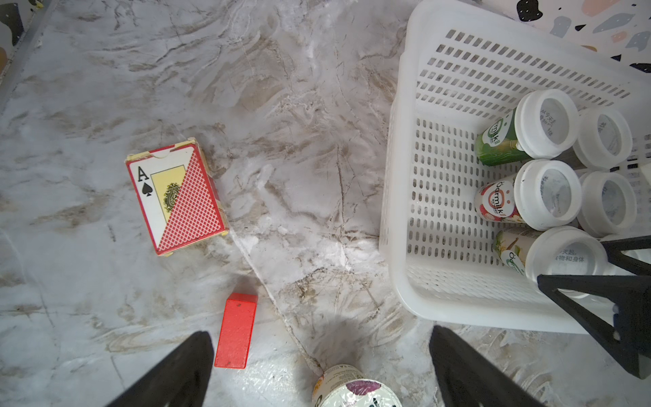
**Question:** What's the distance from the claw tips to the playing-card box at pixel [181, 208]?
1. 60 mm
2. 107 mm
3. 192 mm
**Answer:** 3.

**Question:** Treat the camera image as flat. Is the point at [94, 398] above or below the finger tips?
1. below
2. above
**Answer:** 1.

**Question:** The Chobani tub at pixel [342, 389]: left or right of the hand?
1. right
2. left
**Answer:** 1.

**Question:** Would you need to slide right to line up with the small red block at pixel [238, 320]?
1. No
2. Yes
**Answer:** 1.

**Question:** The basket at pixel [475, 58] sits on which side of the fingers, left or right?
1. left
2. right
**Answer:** 2.

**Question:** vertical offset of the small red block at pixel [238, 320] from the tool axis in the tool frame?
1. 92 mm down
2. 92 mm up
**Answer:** 1.

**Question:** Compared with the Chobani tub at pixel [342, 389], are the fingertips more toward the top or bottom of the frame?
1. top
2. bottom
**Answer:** 1.

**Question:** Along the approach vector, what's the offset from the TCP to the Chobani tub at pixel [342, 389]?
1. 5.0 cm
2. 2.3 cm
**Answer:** 1.

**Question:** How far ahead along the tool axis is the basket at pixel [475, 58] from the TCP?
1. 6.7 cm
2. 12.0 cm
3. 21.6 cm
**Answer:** 3.

